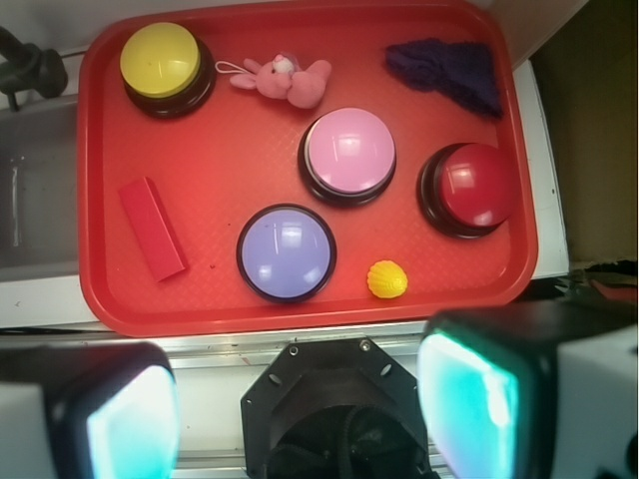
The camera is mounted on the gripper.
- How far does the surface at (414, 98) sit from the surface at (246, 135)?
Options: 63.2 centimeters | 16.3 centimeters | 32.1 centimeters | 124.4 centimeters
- 16.3 centimeters
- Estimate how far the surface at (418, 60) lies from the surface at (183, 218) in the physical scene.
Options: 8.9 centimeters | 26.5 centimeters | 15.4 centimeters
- 26.5 centimeters
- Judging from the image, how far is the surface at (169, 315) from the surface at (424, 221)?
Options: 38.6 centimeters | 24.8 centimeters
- 24.8 centimeters
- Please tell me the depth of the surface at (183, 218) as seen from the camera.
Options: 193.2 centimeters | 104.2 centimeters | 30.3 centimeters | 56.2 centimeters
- 30.3 centimeters
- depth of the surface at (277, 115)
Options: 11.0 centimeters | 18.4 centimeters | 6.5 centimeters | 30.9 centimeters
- 30.9 centimeters
